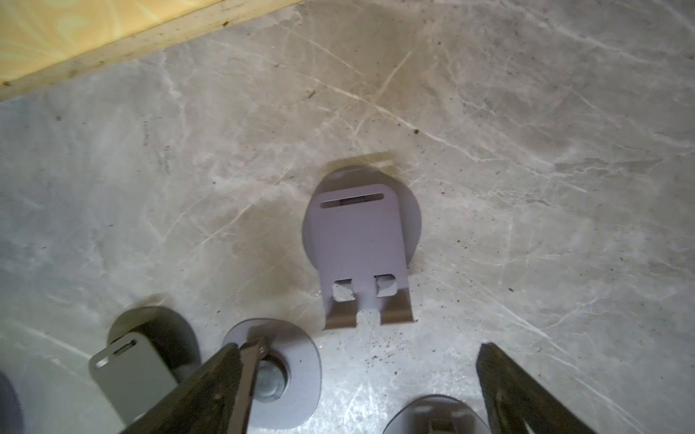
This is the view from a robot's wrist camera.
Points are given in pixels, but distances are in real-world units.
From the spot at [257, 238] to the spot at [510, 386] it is 17.1 centimetres.
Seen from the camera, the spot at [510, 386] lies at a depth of 7.5 centimetres.
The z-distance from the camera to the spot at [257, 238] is 18.8 centimetres.
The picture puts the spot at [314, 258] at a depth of 18.4 centimetres.
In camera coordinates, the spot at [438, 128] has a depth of 17.2 centimetres.
